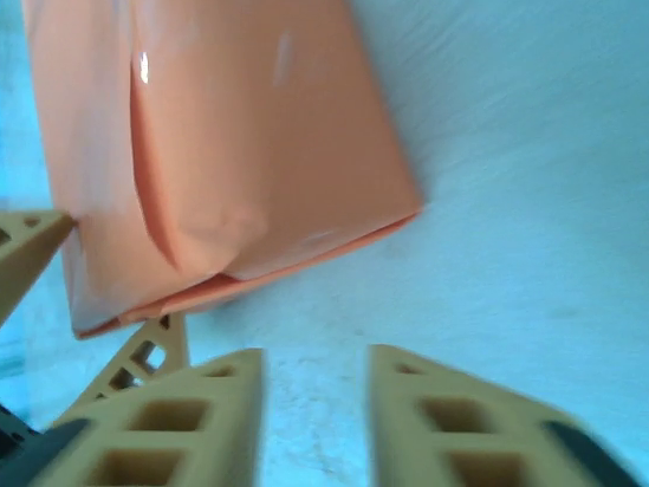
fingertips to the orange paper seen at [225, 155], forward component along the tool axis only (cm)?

about 3.6cm

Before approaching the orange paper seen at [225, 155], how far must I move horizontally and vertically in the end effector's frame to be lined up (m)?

left by 0.023m, then up by 0.032m

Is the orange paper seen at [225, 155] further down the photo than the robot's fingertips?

no

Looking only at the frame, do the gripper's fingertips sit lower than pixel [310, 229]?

yes

